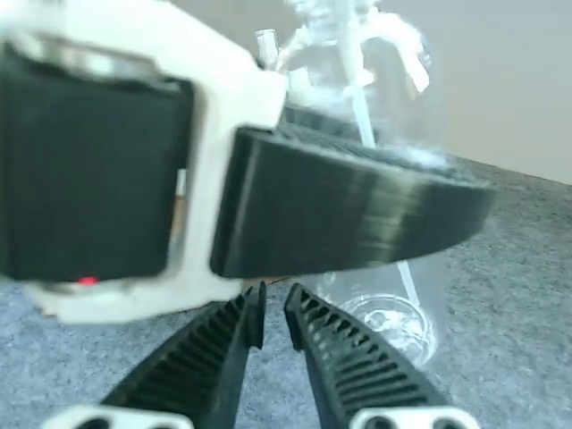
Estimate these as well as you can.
Of the two, the spot at (473, 346) and the spot at (495, 176), the one nearest the camera is the spot at (473, 346).
Between the spot at (556, 207) and the spot at (21, 385), the object deeper in the scene is the spot at (556, 207).
The distance between the lens and the spot at (42, 332) is 254 mm.
A string stretched from the spot at (21, 385) to the spot at (42, 332) would measure 37 mm.
The real-world distance between the spot at (532, 306) and the spot at (473, 346) is approximately 58 mm.
The range from the camera to the spot at (532, 306) is 265 mm.
Seen from the camera, the spot at (490, 323) lies at a depth of 255 mm.
The vector from the spot at (490, 323) to the spot at (556, 207) has a length of 160 mm.
